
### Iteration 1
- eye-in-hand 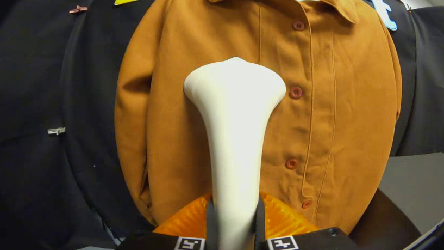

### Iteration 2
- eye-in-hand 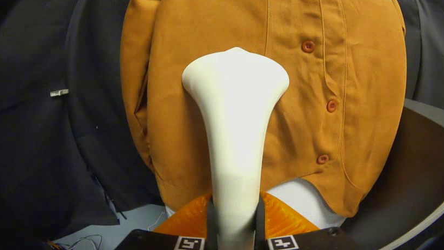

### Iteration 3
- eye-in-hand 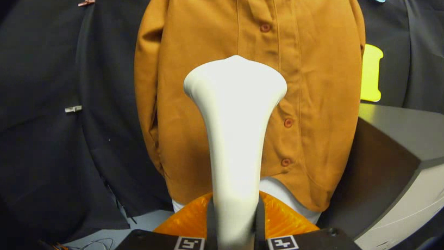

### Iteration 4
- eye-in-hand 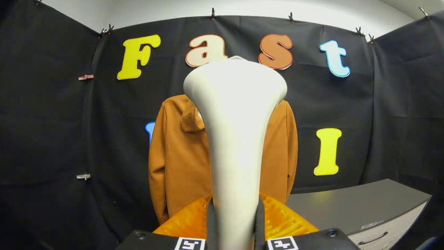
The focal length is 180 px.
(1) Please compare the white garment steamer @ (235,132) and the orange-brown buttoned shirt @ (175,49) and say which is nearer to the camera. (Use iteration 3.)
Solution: the white garment steamer
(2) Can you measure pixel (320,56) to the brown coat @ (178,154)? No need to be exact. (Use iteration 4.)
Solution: about 38 inches
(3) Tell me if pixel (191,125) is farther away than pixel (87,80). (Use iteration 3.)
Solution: no
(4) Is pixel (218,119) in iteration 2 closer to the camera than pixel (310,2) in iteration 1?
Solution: yes
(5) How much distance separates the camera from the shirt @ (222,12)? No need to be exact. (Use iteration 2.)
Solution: about 6 inches
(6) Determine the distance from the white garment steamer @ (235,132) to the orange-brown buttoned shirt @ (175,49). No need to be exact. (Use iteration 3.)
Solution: about 8 inches
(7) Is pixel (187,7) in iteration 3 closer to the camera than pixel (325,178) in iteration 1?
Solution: no
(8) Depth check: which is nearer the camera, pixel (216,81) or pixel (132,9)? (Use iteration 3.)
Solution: pixel (216,81)
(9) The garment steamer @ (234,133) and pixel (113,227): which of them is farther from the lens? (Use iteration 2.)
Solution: pixel (113,227)
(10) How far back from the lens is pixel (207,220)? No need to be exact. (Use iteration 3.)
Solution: about 4 inches
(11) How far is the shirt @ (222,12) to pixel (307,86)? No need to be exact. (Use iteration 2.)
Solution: about 5 inches
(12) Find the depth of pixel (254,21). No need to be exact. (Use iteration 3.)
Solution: about 9 inches
